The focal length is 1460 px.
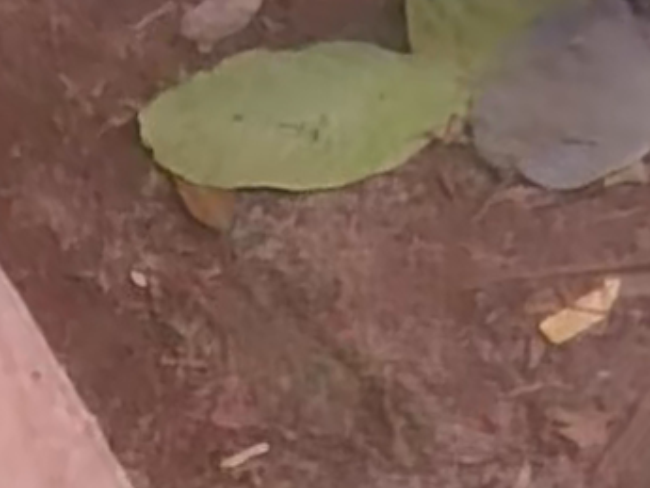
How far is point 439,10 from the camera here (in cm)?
89.3

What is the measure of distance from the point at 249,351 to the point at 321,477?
3.20 inches

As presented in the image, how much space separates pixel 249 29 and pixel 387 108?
0.105m

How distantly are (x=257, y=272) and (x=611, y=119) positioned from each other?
22.0 centimetres

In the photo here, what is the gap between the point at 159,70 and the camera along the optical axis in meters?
0.865

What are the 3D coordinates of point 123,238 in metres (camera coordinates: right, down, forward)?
(-0.109, -0.003, 0.786)

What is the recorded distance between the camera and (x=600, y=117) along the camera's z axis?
0.829 metres

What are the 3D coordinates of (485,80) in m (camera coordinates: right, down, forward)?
(0.091, -0.093, 0.850)

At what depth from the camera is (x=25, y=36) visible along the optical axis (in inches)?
34.37

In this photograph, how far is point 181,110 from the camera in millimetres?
830

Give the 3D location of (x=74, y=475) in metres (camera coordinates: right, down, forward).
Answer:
(-0.099, 0.092, 0.571)

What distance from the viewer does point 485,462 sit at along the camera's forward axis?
70.4 cm

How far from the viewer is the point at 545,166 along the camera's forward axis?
813 mm

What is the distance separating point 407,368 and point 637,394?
0.382 feet

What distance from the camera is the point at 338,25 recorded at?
0.899 metres

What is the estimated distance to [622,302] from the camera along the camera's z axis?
2.537ft
